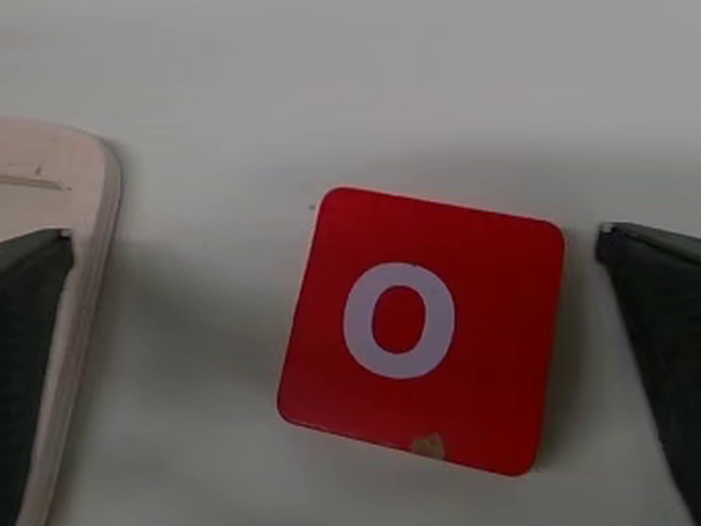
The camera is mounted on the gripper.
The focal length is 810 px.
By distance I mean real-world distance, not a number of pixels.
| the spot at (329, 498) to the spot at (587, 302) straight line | 4.6 centimetres |
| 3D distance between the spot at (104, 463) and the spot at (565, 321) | 6.8 centimetres |
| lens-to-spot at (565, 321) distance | 12.0 centimetres |
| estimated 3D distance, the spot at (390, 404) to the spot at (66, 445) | 4.7 centimetres |
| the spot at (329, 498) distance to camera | 11.4 centimetres |
